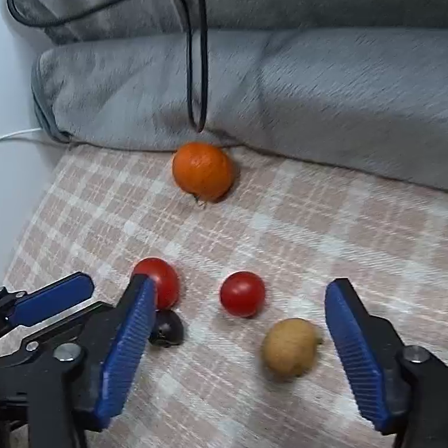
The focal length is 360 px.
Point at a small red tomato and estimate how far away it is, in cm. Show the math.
Position in the image: (244, 288)
Endpoints: (220, 288), (264, 299)
Apparent span = sqrt((264 - 220)^2 + (299 - 288)^2) = 45 px
Real span ≈ 2.4 cm
Distance from the camera = focal length * real span / apparent span = 360 * 2.4 / 45 = 19.2 cm
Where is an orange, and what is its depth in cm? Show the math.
Position in the image: (202, 169)
Endpoints: (174, 155), (231, 184)
Apparent span = sqrt((231 - 174)^2 + (184 - 155)^2) = 64 px
Real span ≈ 4.1 cm
Distance from the camera = focal length * real span / apparent span = 360 * 4.1 / 64 = 23.1 cm
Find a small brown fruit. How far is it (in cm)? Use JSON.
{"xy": [288, 348], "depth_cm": 15.0}
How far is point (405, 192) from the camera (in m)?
0.18
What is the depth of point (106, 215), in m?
0.28
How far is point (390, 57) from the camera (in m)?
0.15
